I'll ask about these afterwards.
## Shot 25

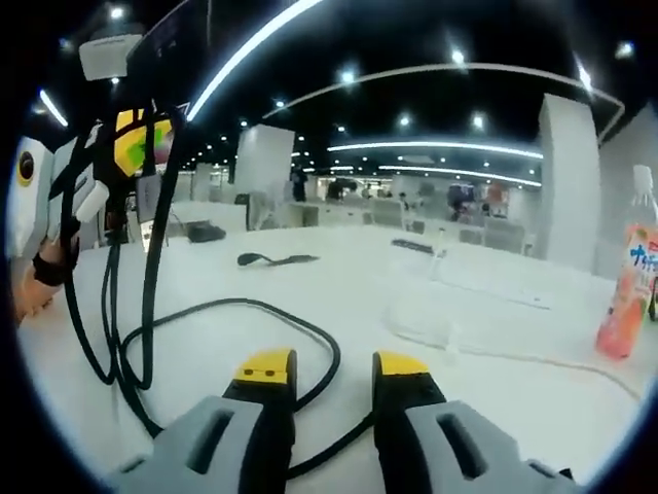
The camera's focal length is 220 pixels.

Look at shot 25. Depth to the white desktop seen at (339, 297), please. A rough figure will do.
24 cm
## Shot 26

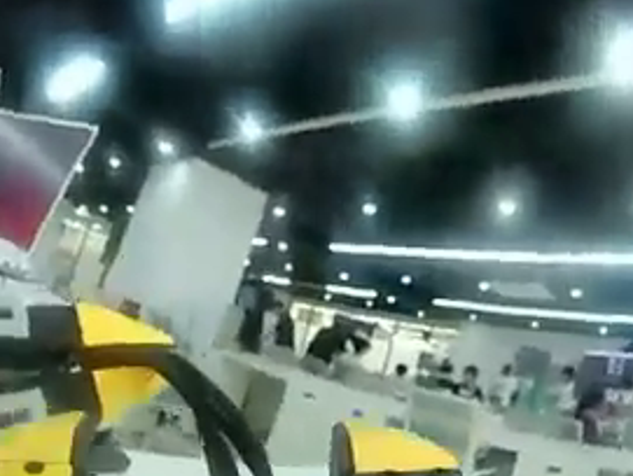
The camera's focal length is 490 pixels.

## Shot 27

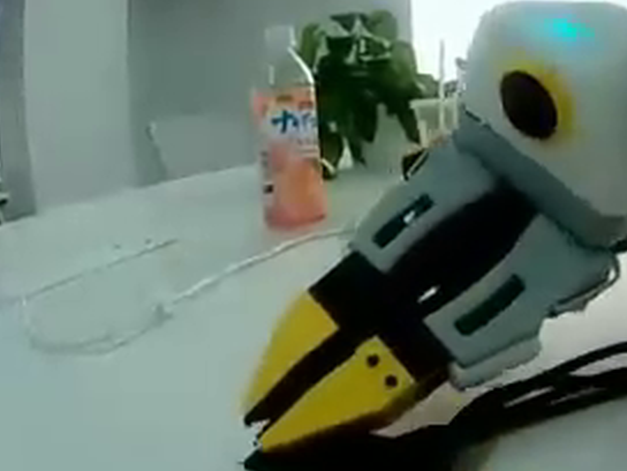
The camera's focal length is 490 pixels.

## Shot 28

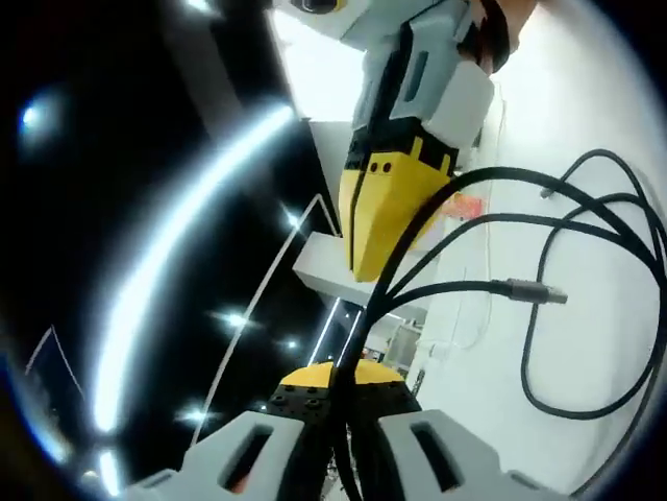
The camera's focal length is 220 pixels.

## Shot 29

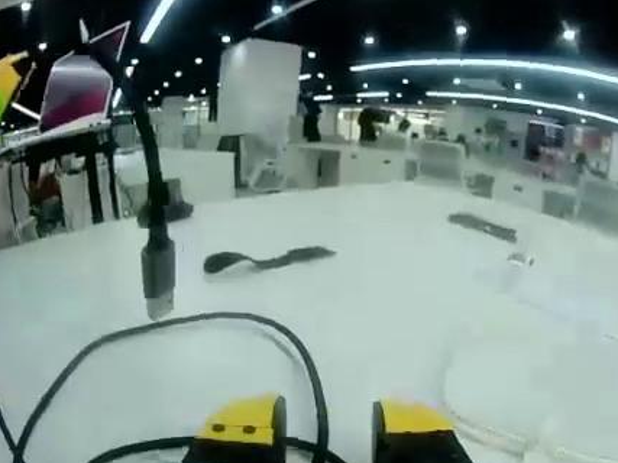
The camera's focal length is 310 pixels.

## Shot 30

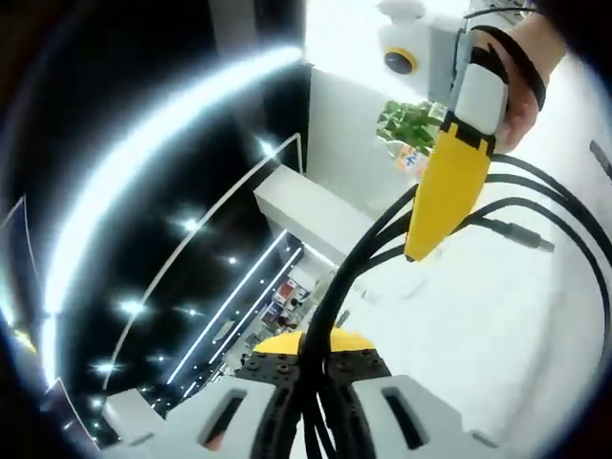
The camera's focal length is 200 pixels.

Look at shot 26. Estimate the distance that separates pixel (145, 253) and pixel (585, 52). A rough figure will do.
404 cm
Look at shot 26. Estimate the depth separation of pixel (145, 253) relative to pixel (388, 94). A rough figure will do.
98 cm
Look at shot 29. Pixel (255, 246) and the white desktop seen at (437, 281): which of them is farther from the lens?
pixel (255, 246)
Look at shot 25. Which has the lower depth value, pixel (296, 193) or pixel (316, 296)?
pixel (316, 296)
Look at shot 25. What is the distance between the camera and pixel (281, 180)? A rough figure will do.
426 cm
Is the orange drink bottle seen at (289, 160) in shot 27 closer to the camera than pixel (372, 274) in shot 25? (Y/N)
N
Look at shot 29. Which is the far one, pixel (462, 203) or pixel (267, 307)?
pixel (462, 203)
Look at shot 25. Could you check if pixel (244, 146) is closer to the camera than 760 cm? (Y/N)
Y
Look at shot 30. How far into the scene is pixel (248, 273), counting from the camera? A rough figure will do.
476 cm
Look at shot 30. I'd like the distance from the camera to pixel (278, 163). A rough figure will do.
346 cm
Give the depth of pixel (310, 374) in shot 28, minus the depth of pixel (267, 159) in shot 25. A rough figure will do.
-400 cm
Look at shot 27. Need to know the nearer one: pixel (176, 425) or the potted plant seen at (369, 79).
pixel (176, 425)
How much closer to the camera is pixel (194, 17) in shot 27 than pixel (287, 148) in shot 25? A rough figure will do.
99 cm
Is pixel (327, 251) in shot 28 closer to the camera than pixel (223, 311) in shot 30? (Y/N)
Y
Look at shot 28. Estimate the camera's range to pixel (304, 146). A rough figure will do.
292 cm
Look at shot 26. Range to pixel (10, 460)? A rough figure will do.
7 cm
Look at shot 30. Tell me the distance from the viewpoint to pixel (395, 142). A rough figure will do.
41 cm
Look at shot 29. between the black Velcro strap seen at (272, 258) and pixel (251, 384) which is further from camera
the black Velcro strap seen at (272, 258)
